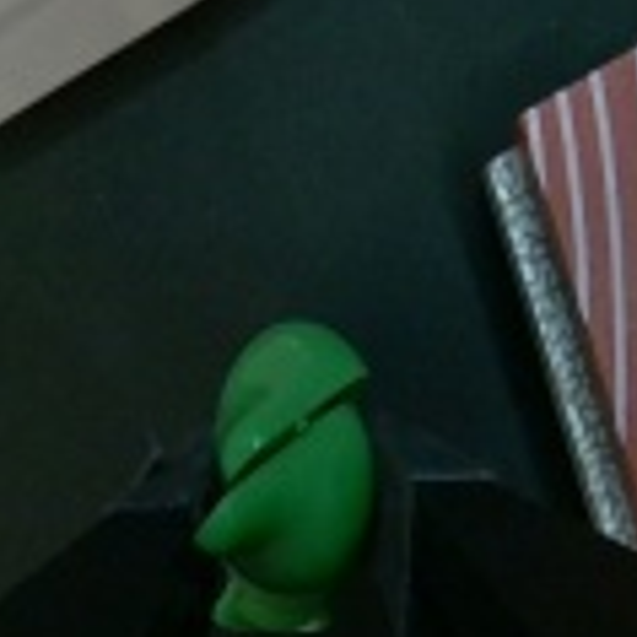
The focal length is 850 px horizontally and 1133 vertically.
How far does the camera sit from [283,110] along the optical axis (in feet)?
0.612

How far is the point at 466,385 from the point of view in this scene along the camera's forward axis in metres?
0.184

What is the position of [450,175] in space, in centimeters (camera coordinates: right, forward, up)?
(2.8, 18.3, 2.3)

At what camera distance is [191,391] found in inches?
7.50

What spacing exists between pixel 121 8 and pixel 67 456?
0.077 metres

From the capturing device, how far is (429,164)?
0.183 m

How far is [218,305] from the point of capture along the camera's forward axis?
0.189 meters

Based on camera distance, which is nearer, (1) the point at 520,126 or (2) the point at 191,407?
(1) the point at 520,126

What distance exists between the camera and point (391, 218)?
0.185 meters

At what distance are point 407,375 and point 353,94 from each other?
0.047 m

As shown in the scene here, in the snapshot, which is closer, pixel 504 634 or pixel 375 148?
pixel 504 634

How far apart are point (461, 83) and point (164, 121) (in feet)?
0.213

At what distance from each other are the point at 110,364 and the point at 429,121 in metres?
0.082

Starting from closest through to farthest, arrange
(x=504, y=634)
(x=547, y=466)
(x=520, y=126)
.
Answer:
(x=504, y=634)
(x=520, y=126)
(x=547, y=466)

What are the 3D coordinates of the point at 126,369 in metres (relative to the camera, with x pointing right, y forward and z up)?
(-0.044, 0.192, -0.009)

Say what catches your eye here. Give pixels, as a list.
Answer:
- pea (278, 472)

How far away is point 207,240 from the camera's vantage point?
18.9 cm

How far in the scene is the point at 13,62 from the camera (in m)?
0.186
